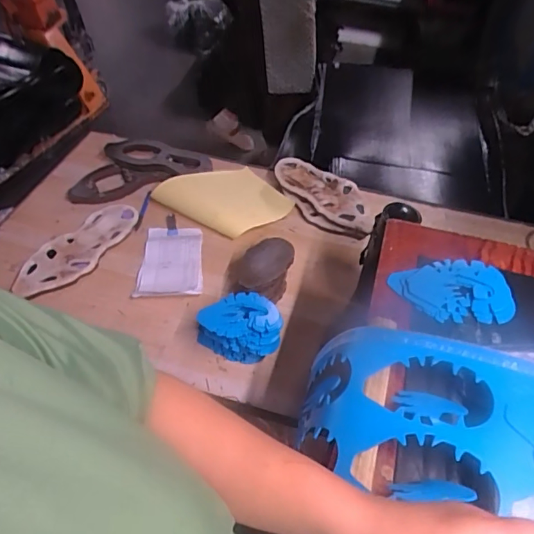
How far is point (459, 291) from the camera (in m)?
0.580
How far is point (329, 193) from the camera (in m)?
1.024
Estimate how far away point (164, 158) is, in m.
1.091
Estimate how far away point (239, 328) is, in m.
0.757
